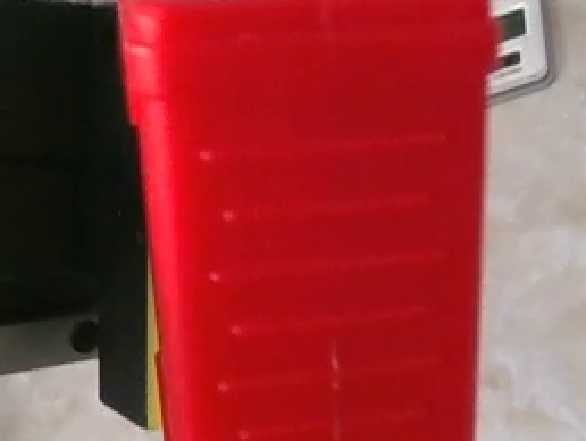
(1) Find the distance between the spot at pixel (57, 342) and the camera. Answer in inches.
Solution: approx. 6.1 inches
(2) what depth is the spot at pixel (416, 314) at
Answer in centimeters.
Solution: approx. 6.1 centimeters
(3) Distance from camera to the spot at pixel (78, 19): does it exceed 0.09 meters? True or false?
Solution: true
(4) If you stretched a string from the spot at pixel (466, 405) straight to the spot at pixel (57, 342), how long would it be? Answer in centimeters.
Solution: approx. 10.5 centimeters
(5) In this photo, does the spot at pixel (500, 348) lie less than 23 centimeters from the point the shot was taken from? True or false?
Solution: false
